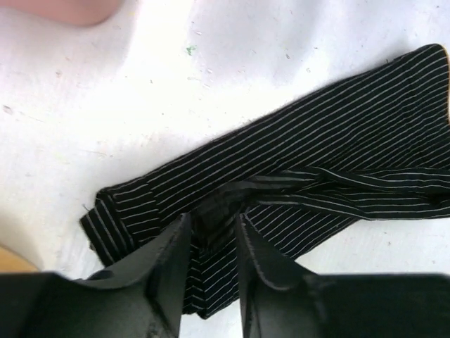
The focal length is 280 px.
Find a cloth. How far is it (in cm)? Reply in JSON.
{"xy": [356, 151], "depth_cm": 21.0}
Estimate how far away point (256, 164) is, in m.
0.19
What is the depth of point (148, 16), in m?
0.17
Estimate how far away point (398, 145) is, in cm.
21.9
